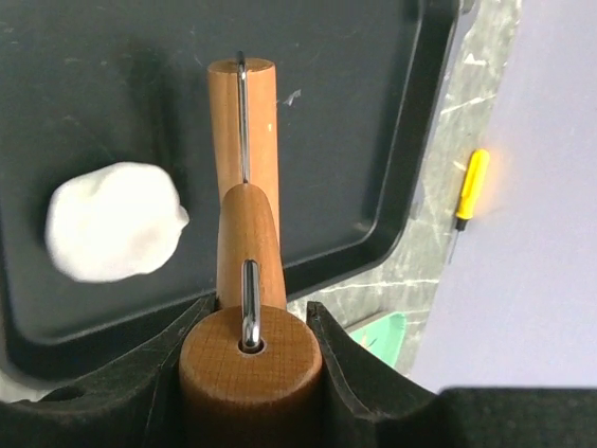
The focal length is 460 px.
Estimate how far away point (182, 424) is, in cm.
9.7
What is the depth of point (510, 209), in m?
0.539
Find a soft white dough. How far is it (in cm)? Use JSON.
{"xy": [118, 216], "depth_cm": 22.1}
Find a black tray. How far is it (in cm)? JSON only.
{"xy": [76, 73], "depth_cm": 20.1}
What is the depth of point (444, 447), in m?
0.036
